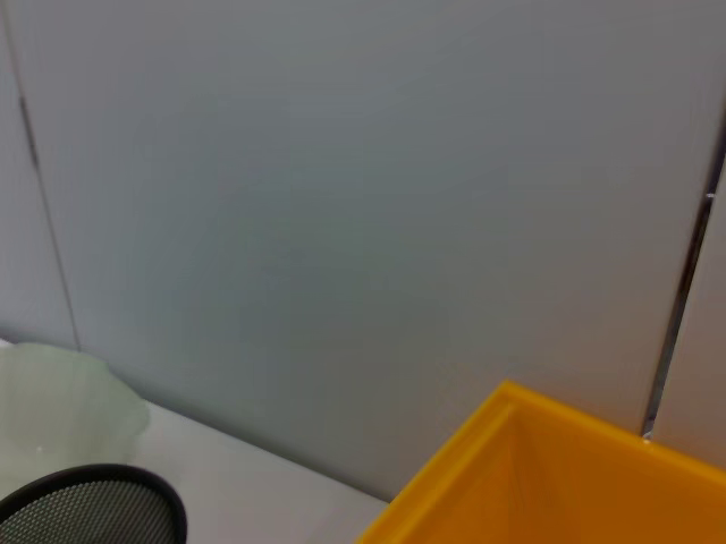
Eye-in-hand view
What depth does the camera see point (x=185, y=254) at? In cm, please. Roughly is fine.
Answer: approximately 42 centimetres
Let me know how far beyond point (x=677, y=292) point (x=430, y=390) sits along the viewing direction. In cm, please. Roughly is fine.
Answer: approximately 8 centimetres
I want to know how far point (x=303, y=464) is from the camera. In cm, please. Roughly is fine.
Answer: approximately 44 centimetres
What is the distance between point (x=430, y=390) and point (x=677, y=292), measured point to point? In cm, please. Roughly is fine.
Answer: approximately 14 centimetres
